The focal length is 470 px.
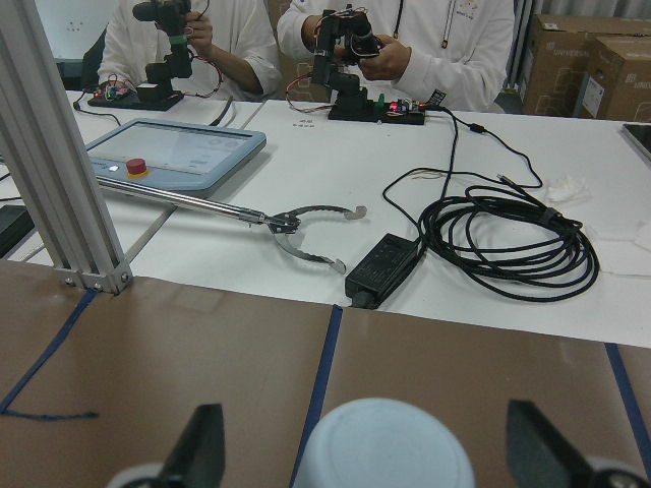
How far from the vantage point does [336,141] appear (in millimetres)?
900

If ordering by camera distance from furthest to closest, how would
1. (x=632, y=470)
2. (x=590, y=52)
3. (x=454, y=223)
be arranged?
1. (x=590, y=52)
2. (x=454, y=223)
3. (x=632, y=470)

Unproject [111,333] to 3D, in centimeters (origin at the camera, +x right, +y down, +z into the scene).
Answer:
(-19.4, 8.1, 42.5)

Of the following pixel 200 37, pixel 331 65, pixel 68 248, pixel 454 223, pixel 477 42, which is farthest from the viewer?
pixel 477 42

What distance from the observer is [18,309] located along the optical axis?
451 millimetres

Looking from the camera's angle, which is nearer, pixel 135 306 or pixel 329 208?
pixel 135 306

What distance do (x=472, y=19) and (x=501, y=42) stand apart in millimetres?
103

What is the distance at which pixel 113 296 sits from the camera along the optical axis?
458mm

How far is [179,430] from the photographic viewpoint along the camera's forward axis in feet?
1.150

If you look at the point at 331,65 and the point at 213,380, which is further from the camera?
the point at 331,65

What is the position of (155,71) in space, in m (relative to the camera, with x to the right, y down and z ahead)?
(-0.375, -0.375, 1.028)

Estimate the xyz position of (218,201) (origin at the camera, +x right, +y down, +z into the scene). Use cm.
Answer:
(-17.0, -6.6, 73.6)

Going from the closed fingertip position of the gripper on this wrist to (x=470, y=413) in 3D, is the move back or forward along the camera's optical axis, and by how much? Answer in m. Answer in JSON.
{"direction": "forward", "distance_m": 0.196}

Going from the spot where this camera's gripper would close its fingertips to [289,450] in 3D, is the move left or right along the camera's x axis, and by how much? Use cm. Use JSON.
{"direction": "left", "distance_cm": 3.9}

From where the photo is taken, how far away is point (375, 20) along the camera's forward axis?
1229 millimetres

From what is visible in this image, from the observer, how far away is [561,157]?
2.721ft

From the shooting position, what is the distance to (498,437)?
0.341 meters

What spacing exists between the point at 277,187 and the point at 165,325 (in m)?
0.383

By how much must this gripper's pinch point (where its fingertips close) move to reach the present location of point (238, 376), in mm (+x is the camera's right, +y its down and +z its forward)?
(-85, 51, 227)

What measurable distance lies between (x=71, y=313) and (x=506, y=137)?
0.781m

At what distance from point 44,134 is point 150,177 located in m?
0.378

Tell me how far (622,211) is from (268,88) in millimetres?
1024

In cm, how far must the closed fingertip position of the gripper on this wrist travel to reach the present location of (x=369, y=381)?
22.8

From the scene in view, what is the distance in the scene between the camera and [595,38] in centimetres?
237.3

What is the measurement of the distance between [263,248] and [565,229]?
40.9 centimetres

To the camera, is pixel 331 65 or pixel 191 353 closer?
pixel 191 353

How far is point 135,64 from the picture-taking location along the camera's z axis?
1.439 meters
